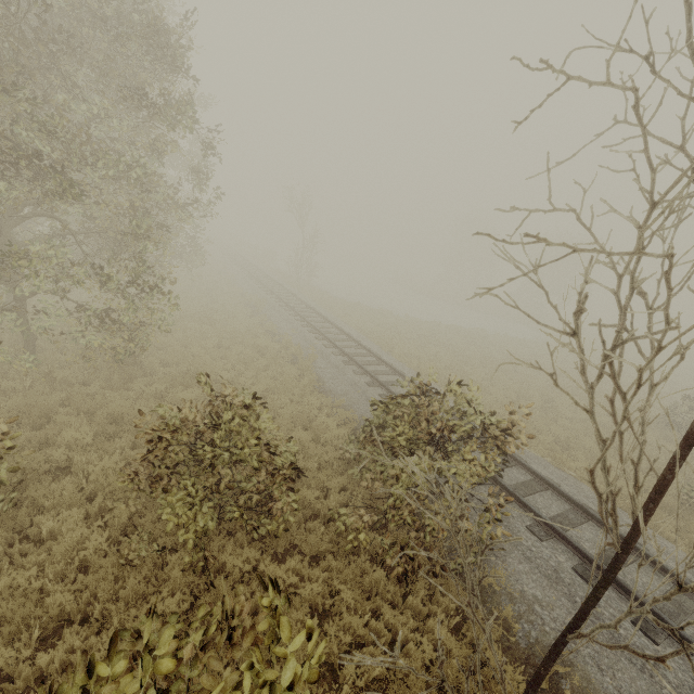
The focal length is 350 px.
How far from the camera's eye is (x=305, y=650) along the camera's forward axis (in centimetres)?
482

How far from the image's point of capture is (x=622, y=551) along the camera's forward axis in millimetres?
3303

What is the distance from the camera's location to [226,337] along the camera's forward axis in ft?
53.5

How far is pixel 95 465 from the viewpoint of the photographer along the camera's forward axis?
7090 millimetres

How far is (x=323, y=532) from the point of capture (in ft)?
23.4

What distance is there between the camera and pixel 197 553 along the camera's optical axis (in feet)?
19.0

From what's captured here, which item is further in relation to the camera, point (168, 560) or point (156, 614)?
point (168, 560)

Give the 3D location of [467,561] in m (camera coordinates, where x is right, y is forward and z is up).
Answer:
(1.39, 3.99, -2.47)

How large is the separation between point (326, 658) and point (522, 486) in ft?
20.7

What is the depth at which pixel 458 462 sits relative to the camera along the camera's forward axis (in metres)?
6.53

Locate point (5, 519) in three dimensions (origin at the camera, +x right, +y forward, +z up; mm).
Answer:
(-5471, 5566, -2775)

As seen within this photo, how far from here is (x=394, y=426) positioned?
6.37 meters

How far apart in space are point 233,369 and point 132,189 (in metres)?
6.80

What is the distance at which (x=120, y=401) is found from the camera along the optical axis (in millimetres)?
9039

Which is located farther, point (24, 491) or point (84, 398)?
point (84, 398)

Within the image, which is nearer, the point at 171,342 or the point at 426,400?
the point at 426,400

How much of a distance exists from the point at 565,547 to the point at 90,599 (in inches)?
341

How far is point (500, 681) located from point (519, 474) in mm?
6216

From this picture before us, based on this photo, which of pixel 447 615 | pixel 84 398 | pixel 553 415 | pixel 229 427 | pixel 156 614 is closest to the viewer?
pixel 156 614

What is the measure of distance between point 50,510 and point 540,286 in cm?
848

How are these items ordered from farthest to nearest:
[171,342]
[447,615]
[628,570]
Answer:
[171,342] > [628,570] > [447,615]
